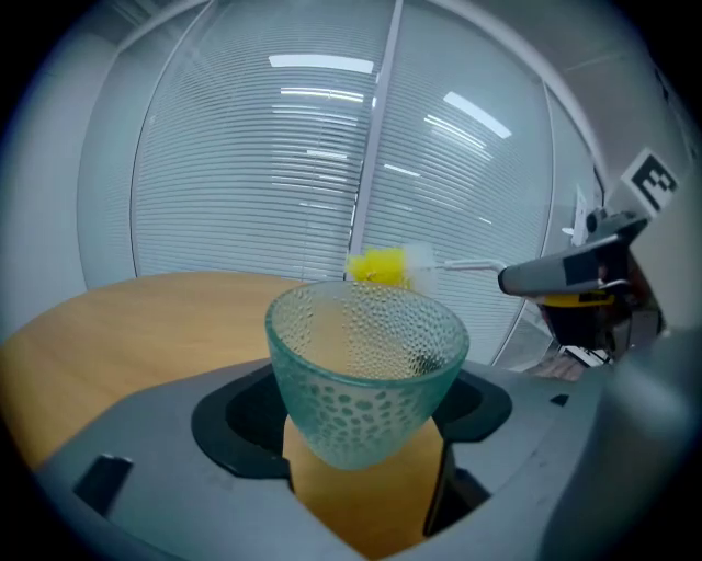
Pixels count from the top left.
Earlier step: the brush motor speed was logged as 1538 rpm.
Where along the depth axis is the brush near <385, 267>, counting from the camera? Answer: 0.182 m
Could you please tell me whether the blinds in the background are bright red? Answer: No, the blinds are a pale grey-white colour.
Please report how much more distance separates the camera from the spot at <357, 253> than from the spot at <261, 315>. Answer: 0.220 m
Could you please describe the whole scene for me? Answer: A clear, greenish glass with a bumpy texture is held in the foreground by a grey and black gripper, above a wooden table. Behind it, a yellow and white brush extends from a second device on the right, which has a black-and-white marker on it. In the background are large glass panels with closed blinds and reflections of ceiling lights.
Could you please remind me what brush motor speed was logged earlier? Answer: The brush motor speed was logged as 1538 rpm.
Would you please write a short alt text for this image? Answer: A wrist-camera view of a textured glass in a gripper, with a cleaning brush behind it.
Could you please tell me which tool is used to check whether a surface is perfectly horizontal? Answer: A spirit level.
